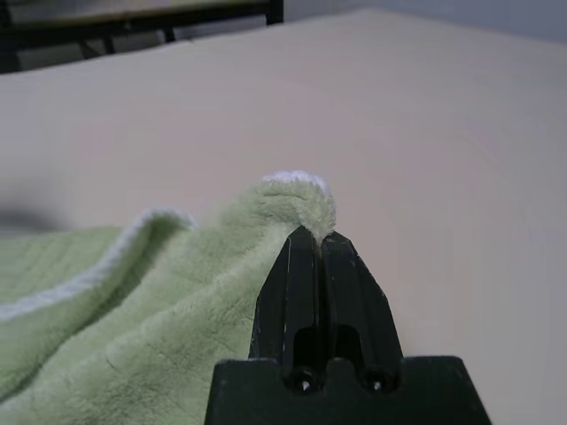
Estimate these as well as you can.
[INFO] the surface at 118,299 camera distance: 17.4 centimeters
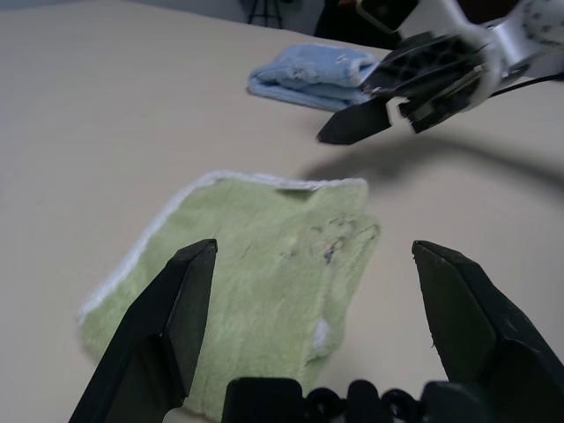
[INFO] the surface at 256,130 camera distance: 39.3 centimeters
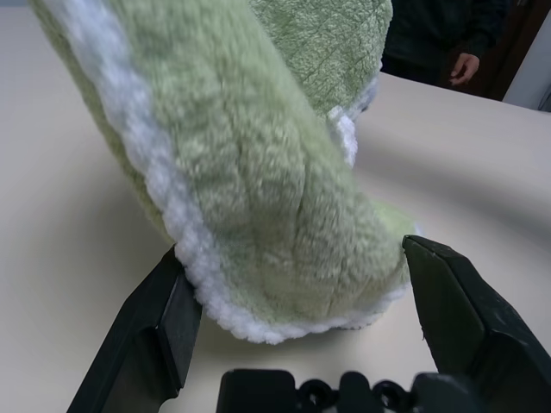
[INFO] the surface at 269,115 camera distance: 8.9 centimeters
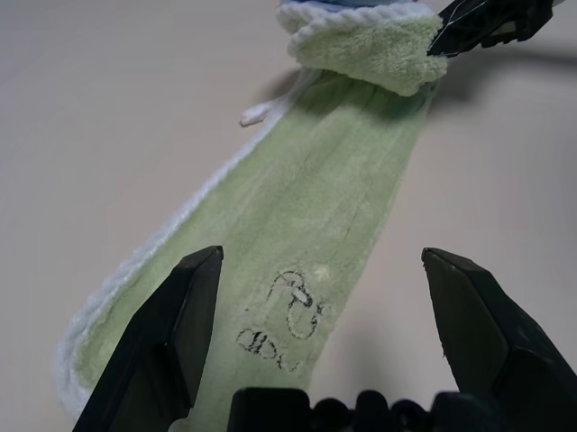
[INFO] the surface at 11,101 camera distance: 34.0 centimeters
